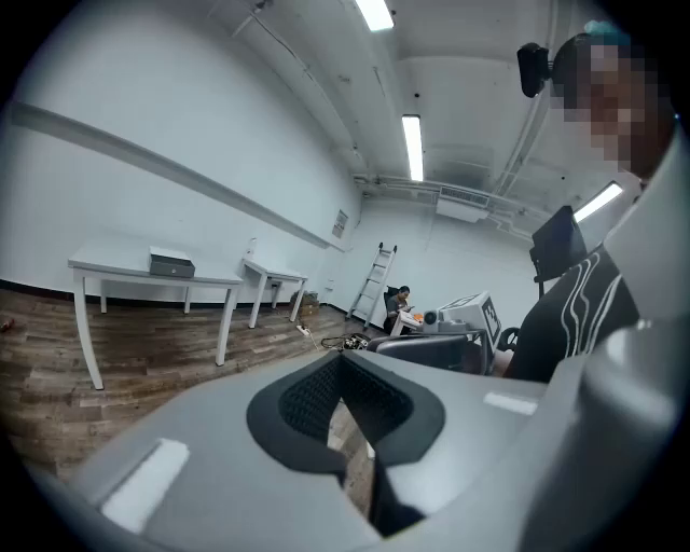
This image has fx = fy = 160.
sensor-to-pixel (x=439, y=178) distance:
2.6 metres
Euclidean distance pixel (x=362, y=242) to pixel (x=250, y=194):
2.7 metres
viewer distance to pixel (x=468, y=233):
2.9 metres
